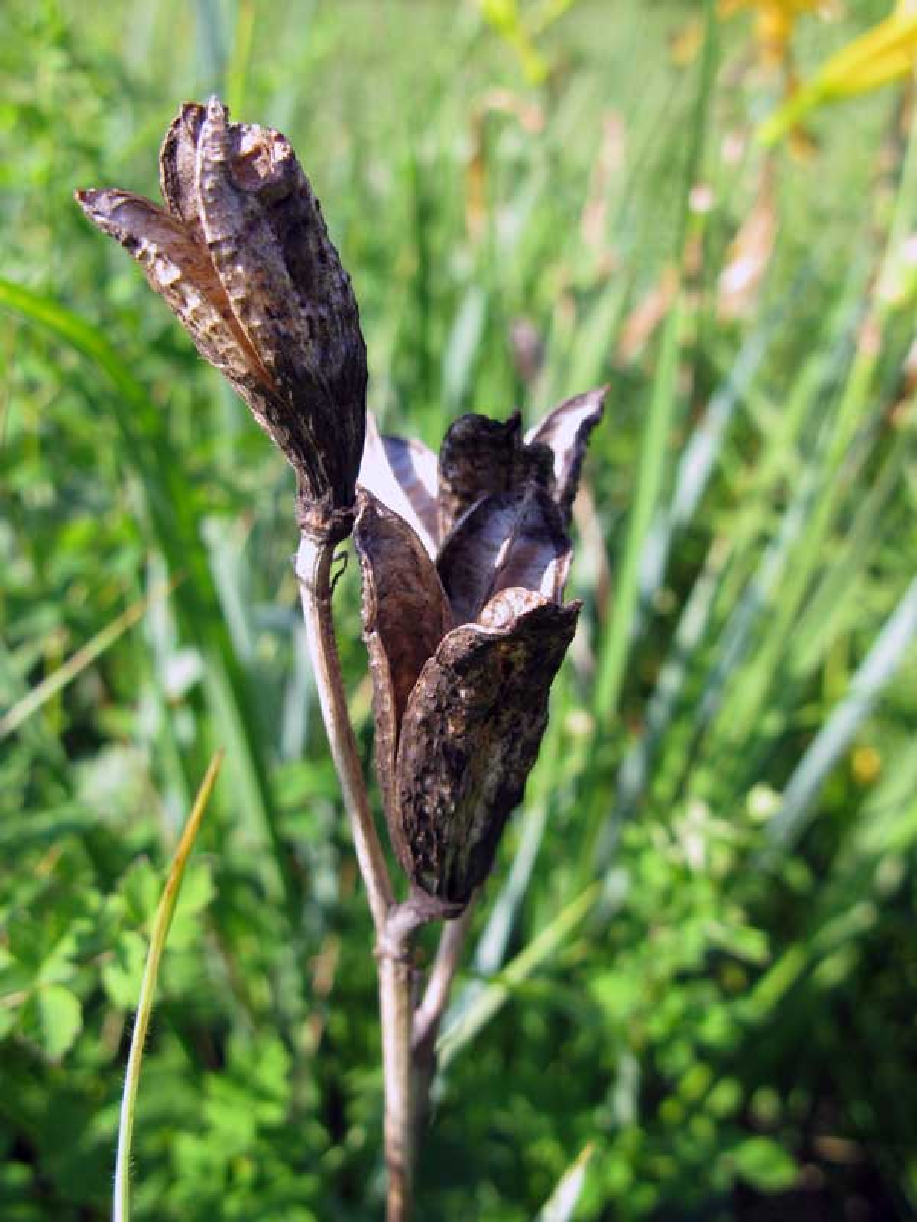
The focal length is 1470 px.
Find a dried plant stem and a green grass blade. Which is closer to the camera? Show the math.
Dried plant stem: pixel (340, 720), depth ≈ 10.2 cm
Green grass blade: pixel (512, 976), depth ≈ 16.6 cm
Comparison: 10.2 < 16.6
Answer: dried plant stem
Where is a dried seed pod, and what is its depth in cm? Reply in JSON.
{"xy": [257, 294], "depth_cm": 8.8}
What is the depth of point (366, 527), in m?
0.094
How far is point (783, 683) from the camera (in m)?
0.214
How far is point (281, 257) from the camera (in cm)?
8.9
